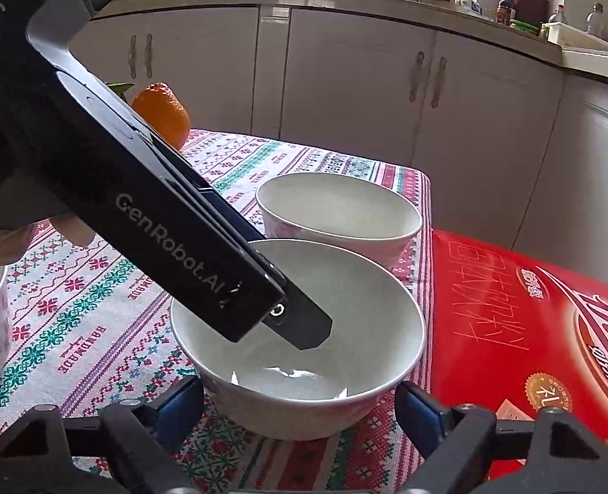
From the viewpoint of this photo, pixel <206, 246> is 9cm away.
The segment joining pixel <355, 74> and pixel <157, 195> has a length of 102cm.
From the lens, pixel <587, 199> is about 69cm away.
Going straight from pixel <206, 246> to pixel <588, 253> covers 84cm.
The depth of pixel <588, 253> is 66cm.
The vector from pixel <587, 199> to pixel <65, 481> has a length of 94cm.
